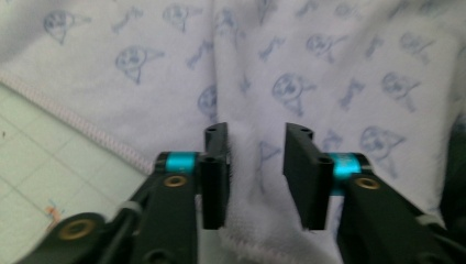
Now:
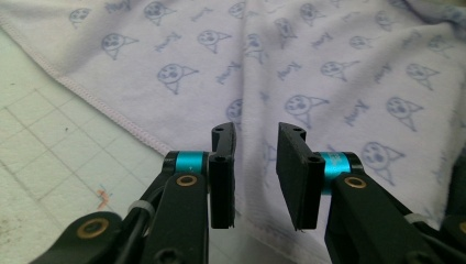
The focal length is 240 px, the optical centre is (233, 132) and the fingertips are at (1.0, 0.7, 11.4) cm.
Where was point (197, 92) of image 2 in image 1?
[163, 80]
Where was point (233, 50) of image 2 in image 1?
[204, 27]
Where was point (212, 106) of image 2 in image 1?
[181, 95]
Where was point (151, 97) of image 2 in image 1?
[107, 88]
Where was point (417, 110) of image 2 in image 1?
[413, 87]
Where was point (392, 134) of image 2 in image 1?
[391, 116]
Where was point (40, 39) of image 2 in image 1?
out of view
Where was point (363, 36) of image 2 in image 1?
[349, 5]
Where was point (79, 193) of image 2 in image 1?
[22, 212]
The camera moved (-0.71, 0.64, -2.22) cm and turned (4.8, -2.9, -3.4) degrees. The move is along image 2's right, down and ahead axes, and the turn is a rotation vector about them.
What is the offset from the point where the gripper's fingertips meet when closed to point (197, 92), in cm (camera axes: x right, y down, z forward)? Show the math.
In image 1: (163, 80)
Lens distortion: small
With the camera's turn undone = (163, 80) rotated by (-4.8, 2.9, 3.4) degrees = (179, 98)
Shift in x = 179 - 197 = -18 px
Pixels from centre = 179 - 233 = -54 px
Depth = (focal length · move right - pixels from centre · move ahead) / shift = (240 · (-0.71) - (-54) · (-2.22)) / (-18) = (-170.4 - 119.88) / (-18) = -290.28 / (-18) = 16.1 cm
Right of the camera = (x - centre x) · depth / focal length = (197 - 233) · 16.1 / 240 = -2.4 cm
Down from the camera = (y - centre y) · depth / focal length = (92 - 132) · 16.1 / 240 = -2.7 cm
Offset = (right, down, depth) - fingertips = (-2.4, -2.7, 16.1) - (1.0, 0.7, 11.4) = (-3.4, -3.4, 4.7) cm
Between the fingers? no
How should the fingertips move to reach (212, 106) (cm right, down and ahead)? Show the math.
In image 1: (181, 95)
Lens distortion: small
With the camera's turn undone = (181, 95) rotated by (-4.8, 2.9, 3.4) degrees = (196, 113)
Shift in x = 196 - 212 = -16 px
Pixels from centre = 196 - 233 = -37 px
Depth = (focal length · move right - pixels from centre · move ahead) / shift = (240 · (-0.71) - (-37) · (-2.22)) / (-16) = (-170.4 - 82.14) / (-16) = -252.54 / (-16) = 15.8 cm
Right of the camera = (x - centre x) · depth / focal length = (212 - 233) · 15.8 / 240 = -1.4 cm
Down from the camera = (y - centre y) · depth / focal length = (106 - 132) · 15.8 / 240 = -1.7 cm
Offset = (right, down, depth) - fingertips = (-1.4, -1.7, 15.8) - (1.0, 0.7, 11.4) = (-2.4, -2.4, 4.4) cm
Between the fingers? no
